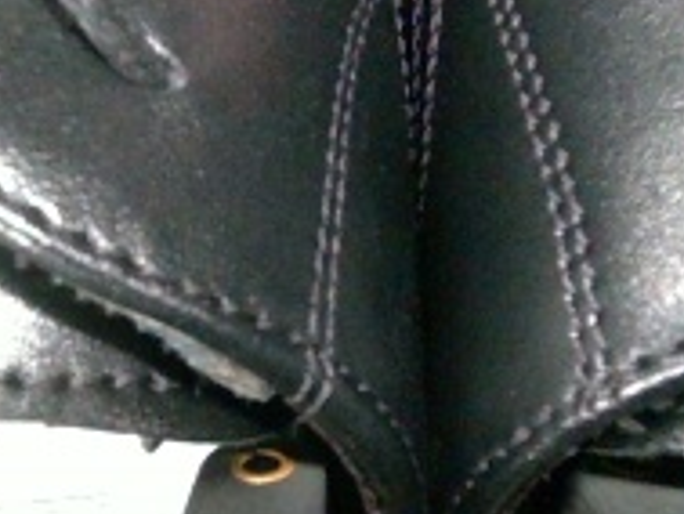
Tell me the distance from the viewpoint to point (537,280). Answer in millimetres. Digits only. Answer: 72
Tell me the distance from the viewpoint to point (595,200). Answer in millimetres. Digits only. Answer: 70
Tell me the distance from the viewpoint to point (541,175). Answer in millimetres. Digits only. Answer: 75
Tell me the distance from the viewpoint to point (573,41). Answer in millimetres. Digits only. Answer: 76
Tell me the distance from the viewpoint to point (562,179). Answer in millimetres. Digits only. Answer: 73
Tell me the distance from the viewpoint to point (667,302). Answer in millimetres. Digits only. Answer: 63
